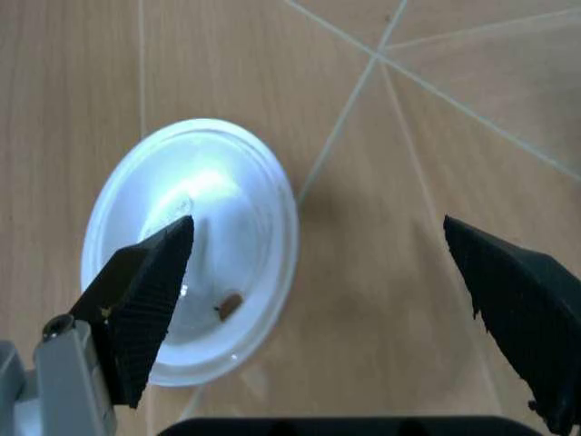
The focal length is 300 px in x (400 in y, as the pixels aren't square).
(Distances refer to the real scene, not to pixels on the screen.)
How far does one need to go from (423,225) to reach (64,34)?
0.816ft

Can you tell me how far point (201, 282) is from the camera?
0.15 metres

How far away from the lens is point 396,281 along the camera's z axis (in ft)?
0.49

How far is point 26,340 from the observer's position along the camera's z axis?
143 mm

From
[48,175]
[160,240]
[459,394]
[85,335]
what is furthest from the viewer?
[48,175]

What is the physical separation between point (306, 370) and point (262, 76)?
5.24 inches

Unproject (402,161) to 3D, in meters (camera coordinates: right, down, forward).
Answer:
(0.067, -0.026, 0.170)

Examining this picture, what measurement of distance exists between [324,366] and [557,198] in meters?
0.15

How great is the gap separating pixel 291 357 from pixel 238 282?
0.04 metres

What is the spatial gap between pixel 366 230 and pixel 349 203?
1.5 cm

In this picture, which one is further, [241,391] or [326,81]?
[326,81]

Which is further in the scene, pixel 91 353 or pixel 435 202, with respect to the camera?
pixel 435 202

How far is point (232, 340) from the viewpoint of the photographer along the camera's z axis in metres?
0.14

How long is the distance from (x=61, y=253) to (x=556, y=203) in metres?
0.27

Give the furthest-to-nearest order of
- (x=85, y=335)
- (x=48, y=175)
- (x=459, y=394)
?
(x=48, y=175) → (x=459, y=394) → (x=85, y=335)

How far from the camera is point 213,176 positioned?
164 mm

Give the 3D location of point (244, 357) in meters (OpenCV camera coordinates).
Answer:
(-0.020, 0.049, 0.139)

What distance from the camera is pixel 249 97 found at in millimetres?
183

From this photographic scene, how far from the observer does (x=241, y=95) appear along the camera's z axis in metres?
0.18

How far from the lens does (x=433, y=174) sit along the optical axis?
6.59 inches

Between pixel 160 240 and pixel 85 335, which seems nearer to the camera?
pixel 85 335

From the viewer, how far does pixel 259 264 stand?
0.492 ft

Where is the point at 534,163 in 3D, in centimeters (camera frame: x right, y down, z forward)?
(14.4, -2.5, 16.9)
